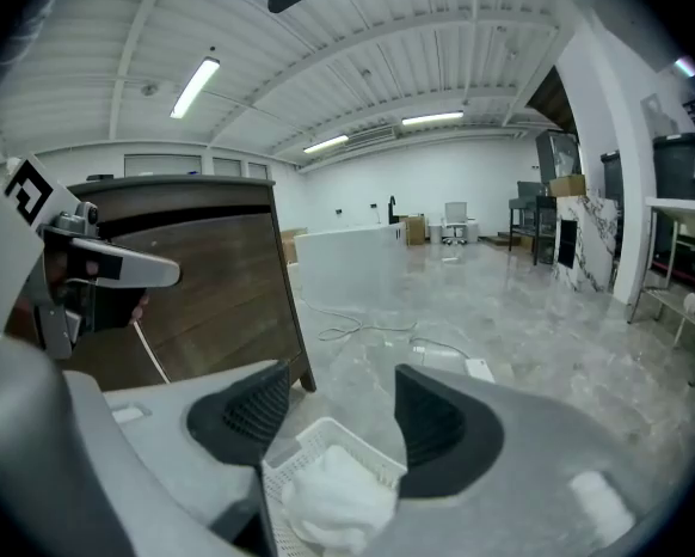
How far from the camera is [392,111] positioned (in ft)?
8.59

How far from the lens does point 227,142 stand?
2.82 m

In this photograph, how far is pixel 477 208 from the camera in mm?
3776

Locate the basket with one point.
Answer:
(299, 447)

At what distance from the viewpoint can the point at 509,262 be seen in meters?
1.96

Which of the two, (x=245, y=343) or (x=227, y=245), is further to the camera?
(x=245, y=343)

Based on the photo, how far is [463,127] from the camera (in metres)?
3.01

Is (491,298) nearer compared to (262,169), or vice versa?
(491,298)

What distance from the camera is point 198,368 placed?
28.6 centimetres

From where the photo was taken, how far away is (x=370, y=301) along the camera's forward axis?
4.189ft

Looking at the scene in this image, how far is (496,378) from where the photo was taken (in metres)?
0.55

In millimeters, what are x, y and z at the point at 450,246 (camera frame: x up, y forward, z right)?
(641, 3431, 2124)

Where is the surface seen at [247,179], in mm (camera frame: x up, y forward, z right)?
(236, 366, -237)

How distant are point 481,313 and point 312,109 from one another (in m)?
3.97

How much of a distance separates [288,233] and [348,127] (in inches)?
110.57

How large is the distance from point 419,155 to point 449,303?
14.265ft

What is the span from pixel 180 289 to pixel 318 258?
1.12 metres

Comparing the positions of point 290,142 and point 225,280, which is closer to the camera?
point 225,280
